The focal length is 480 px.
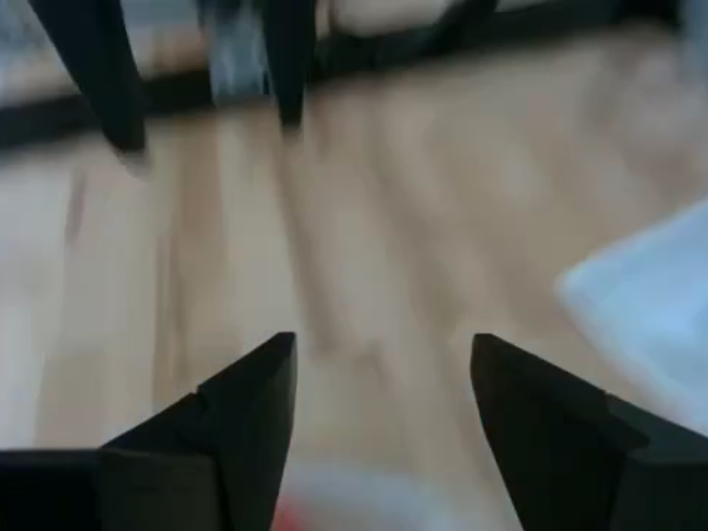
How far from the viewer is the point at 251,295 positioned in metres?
0.295

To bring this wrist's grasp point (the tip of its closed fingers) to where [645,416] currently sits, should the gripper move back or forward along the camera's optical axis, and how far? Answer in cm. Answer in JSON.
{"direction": "back", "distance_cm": 4.2}

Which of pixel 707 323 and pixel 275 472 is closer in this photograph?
pixel 275 472

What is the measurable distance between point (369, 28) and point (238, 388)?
0.433 meters

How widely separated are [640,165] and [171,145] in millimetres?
358

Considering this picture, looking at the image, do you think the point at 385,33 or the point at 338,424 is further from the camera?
the point at 385,33

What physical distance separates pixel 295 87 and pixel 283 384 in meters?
0.107

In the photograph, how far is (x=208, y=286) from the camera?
0.298 m

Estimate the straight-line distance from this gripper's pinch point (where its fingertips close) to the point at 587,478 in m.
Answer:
0.052

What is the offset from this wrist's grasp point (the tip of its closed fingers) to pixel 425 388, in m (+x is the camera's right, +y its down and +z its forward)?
(0.032, 0.047, 0.152)

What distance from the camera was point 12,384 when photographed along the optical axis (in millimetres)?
258

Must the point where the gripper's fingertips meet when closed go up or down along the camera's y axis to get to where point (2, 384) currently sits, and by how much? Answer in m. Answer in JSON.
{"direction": "down", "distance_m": 0.046}

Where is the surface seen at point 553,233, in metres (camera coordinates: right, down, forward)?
(0.132, -0.021, 0.319)

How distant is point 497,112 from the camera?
394 mm

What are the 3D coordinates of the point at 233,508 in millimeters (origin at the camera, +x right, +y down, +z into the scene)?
(-16, 33, 64)

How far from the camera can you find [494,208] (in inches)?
13.13

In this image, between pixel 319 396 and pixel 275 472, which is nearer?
pixel 275 472

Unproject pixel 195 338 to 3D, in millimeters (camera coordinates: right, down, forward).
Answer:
(-93, 42, 275)

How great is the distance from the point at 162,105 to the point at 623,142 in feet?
1.196

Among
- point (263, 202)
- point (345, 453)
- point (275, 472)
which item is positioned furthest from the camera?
point (263, 202)

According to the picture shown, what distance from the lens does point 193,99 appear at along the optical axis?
0.392 metres

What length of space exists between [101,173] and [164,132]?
0.062 metres

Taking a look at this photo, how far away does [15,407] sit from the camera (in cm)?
25.0

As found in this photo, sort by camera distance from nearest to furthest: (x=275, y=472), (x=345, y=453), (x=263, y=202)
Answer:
(x=275, y=472) < (x=345, y=453) < (x=263, y=202)

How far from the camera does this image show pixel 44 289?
0.295 meters

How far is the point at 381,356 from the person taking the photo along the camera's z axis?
0.902ft

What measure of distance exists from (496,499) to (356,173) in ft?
0.771
